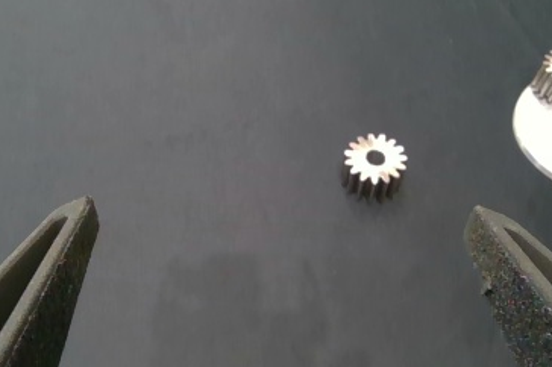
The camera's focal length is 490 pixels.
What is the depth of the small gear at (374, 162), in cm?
41.3
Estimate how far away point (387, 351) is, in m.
0.360
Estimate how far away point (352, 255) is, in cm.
39.8
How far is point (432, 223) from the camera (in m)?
0.407
